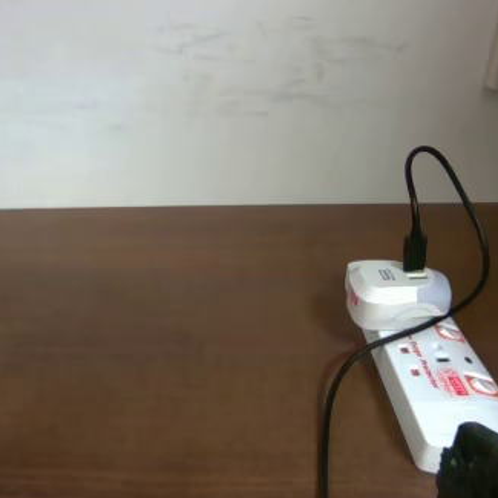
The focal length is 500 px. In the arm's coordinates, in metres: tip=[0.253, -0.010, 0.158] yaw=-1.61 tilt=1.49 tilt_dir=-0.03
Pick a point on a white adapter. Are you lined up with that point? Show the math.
White adapter: at (442, 389)
Where the gripper would land, going straight down: below the picture
Error right in the picture ≈ 0.136 m
Error up in the picture ≈ 0.164 m
Picture right, in the arm's axes = (cos(yaw), sin(yaw)) = (cos(-1.61), sin(-1.61)) = (-0.039, -0.999)
Picture up, in the arm's axes = (-sin(yaw), cos(yaw)) = (0.999, -0.039)
Move = error right × picture right + error up × picture up = 0.136 × (-0.039, -0.999) + 0.164 × (0.999, -0.039) = (0.159, -0.142) m
Target = tip + move = (0.253, -0.010) + (0.159, -0.142) = (0.412, -0.152) m
Length of the move = √(0.159² + (-0.142)²) = 0.213 m
Lined up (within 0.02 m)? 0.213 ≥ 0.02, so no
